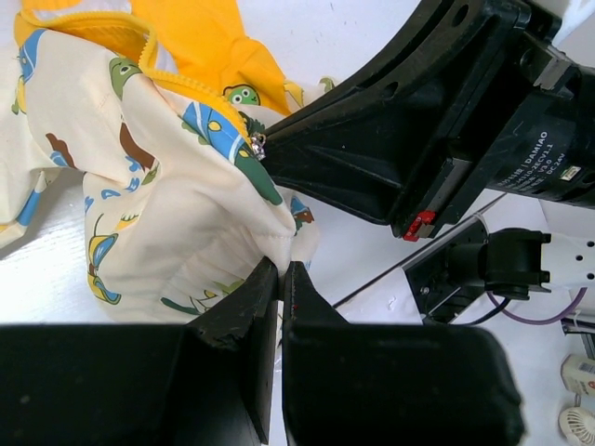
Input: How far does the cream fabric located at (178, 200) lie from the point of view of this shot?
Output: It's roughly 15.2 cm from the lens.
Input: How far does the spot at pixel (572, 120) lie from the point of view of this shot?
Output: It's roughly 14.6 cm from the lens.
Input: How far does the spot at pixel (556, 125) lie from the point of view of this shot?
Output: It's roughly 14.6 cm from the lens.
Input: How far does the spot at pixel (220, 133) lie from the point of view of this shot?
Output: It's roughly 14.6 cm from the lens.
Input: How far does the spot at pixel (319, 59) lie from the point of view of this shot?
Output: It's roughly 48.6 cm from the lens.
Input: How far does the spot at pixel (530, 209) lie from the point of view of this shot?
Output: It's roughly 69.5 cm from the lens.
